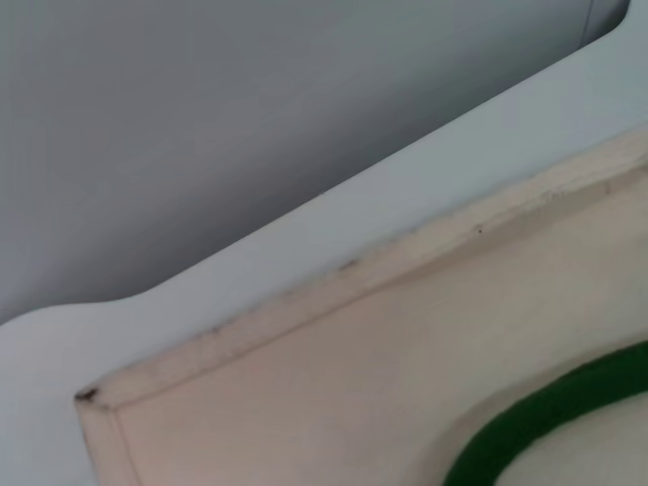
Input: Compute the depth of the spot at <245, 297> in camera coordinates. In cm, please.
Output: Roughly 27.6 cm.
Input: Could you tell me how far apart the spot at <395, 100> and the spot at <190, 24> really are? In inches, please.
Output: I get 5.1 in.
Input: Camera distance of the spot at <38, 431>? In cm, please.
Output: Somewhere near 25.7 cm.
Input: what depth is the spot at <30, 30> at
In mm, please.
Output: Roughly 212 mm.
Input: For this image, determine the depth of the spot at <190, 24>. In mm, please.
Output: I'd estimate 241 mm.
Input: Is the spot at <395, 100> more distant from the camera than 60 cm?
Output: no
